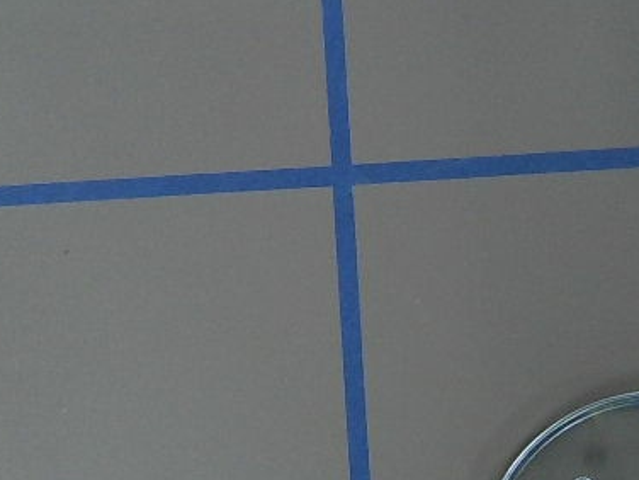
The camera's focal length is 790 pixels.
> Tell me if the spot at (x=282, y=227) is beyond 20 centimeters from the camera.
Yep.
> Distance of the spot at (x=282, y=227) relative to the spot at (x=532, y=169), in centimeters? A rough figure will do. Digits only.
13
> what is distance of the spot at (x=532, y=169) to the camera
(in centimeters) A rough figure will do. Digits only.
39
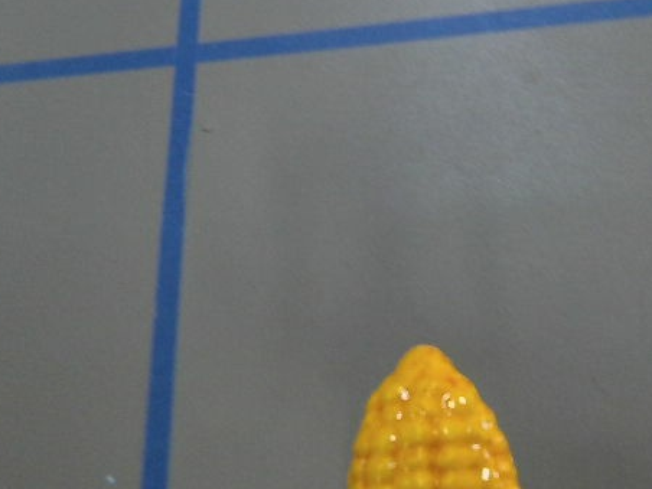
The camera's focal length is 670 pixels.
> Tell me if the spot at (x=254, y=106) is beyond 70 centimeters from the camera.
Nope.
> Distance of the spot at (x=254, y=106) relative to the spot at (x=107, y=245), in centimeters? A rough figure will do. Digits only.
9
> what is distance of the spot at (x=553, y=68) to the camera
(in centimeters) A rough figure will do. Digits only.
27
